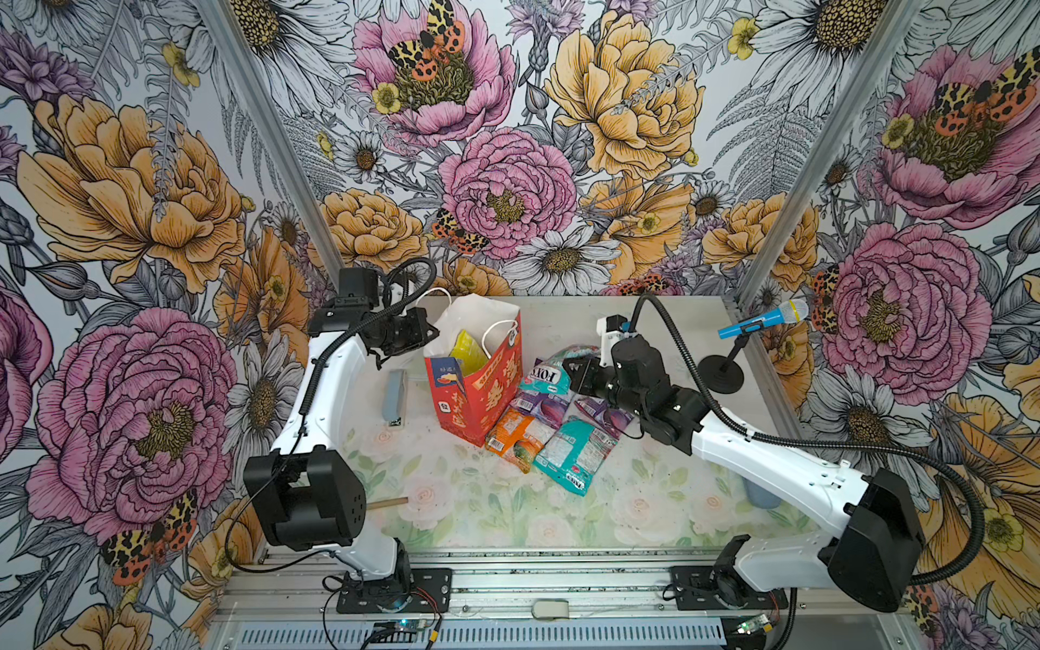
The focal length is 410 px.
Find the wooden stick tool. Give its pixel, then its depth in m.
(392, 502), 0.866 m
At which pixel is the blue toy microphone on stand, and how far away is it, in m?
(719, 374), 1.049 m
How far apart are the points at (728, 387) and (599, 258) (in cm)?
48.3
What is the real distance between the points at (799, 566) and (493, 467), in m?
0.573
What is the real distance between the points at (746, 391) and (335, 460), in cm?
96.4
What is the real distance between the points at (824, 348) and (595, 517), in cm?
65.2
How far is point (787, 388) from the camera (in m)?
1.085
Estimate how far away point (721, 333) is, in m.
0.940
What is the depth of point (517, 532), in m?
0.825
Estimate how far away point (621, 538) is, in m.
0.817
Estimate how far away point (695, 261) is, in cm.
118.6
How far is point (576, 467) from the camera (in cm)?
87.8
